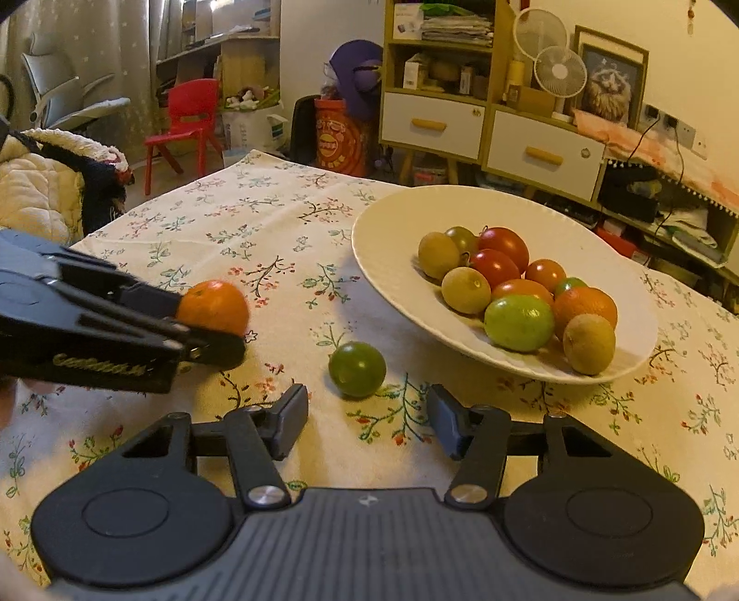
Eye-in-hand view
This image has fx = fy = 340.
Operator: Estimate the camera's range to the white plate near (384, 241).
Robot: Seen from the camera, the white plate near (384, 241) lies at a depth of 217 millimetres.
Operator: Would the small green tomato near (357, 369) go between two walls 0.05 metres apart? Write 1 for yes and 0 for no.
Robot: 1
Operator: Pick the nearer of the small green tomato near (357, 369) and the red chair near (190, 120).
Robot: From the camera's viewpoint, the closer of the small green tomato near (357, 369) and the red chair near (190, 120) is the small green tomato.
